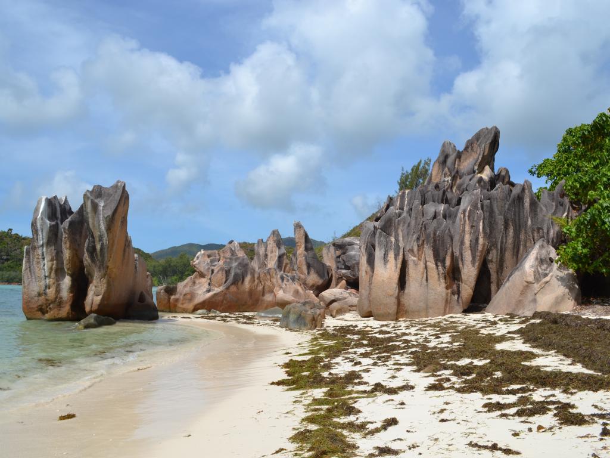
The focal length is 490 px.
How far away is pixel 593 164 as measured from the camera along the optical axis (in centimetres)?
1420

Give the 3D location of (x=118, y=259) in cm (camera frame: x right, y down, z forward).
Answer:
(-788, 127, 2064)

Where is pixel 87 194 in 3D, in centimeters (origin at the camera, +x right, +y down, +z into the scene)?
(-884, -139, 1992)

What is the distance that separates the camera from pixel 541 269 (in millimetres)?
14406

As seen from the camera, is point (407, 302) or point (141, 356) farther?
point (407, 302)

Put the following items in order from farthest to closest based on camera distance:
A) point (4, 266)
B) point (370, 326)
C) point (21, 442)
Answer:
point (4, 266), point (370, 326), point (21, 442)

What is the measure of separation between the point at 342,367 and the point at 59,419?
453 cm

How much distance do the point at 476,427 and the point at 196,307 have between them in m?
27.5

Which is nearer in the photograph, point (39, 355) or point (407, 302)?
point (39, 355)

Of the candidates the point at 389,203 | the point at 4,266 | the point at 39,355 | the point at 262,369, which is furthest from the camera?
the point at 4,266

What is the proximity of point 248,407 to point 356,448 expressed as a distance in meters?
2.29

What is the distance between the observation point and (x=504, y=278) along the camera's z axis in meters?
17.9

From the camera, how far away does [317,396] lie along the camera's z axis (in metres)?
6.41

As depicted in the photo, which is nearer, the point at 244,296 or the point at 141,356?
the point at 141,356

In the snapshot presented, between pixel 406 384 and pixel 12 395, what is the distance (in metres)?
6.11

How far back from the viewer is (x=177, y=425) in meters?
5.62

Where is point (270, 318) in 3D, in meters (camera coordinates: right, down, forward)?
(-1.77, 4.52, 24.81)

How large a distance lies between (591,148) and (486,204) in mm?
3930

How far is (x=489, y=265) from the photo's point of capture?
18.2 metres

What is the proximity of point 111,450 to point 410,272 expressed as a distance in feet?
47.4

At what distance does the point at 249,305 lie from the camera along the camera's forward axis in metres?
31.0

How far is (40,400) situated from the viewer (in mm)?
7395

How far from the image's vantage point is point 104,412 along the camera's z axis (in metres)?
6.49
